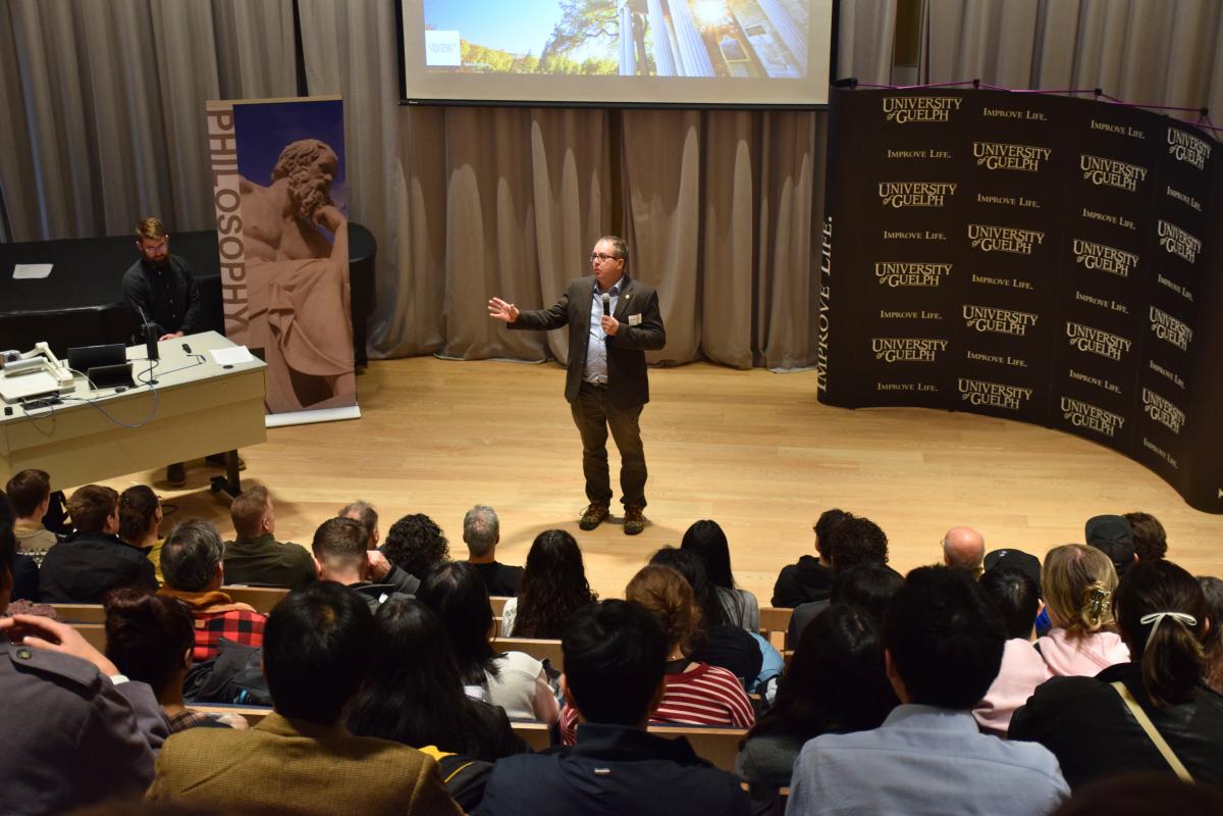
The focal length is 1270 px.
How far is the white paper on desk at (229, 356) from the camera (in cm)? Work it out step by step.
Opposite edges: (212, 360), (253, 354)
Actual size across the line of sight ≈ 21.1 cm
Size in pixels = √((253 − 212)² + (360 − 354)²) = 41 px
Depth = focal length × actual size / size in pixels = 1270 × 21.1 / 41 = 653.6 cm
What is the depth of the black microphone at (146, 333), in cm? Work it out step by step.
Opposite edges: (140, 306), (156, 360)
Actual size across the line of sight ≈ 27.8 cm
Size in pixels = √((156 − 140)² + (360 − 306)²) = 56 px
Depth = focal length × actual size / size in pixels = 1270 × 27.8 / 56 = 630.5 cm
